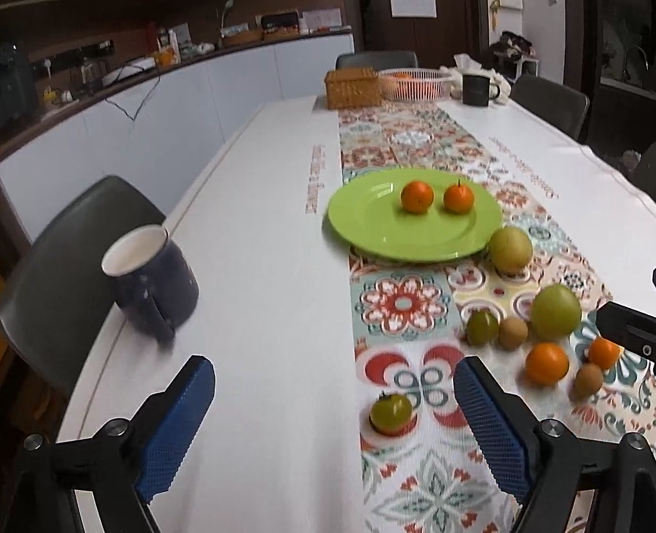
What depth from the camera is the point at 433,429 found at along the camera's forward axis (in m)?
0.212

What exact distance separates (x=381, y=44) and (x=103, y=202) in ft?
7.414

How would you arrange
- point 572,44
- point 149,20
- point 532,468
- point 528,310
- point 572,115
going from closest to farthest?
point 532,468 < point 528,310 < point 572,115 < point 572,44 < point 149,20

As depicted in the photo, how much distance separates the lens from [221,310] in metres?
0.335

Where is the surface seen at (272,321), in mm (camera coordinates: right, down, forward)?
(-53, 53, 314)

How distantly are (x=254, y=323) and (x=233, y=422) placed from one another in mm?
104

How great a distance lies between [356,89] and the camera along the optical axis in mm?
859

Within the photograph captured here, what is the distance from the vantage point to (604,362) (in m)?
0.198

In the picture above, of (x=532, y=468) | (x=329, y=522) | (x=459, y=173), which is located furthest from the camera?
(x=459, y=173)

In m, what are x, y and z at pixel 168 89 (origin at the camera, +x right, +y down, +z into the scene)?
(-0.744, -0.822, 1.259)

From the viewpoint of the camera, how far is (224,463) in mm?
209

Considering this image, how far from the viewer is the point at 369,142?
650mm

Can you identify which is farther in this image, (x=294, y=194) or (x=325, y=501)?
(x=294, y=194)

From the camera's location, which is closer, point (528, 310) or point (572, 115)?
point (528, 310)

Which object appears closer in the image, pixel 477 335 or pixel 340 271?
pixel 477 335

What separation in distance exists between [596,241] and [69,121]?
127.4 cm

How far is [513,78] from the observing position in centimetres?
167.7

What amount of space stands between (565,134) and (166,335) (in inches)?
38.00

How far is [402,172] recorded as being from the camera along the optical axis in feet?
1.573

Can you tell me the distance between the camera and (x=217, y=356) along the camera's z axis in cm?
29.0

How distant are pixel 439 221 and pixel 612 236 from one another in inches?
10.50

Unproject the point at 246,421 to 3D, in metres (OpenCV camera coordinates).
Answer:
(-0.065, 0.121, 0.236)

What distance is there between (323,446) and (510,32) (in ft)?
8.350
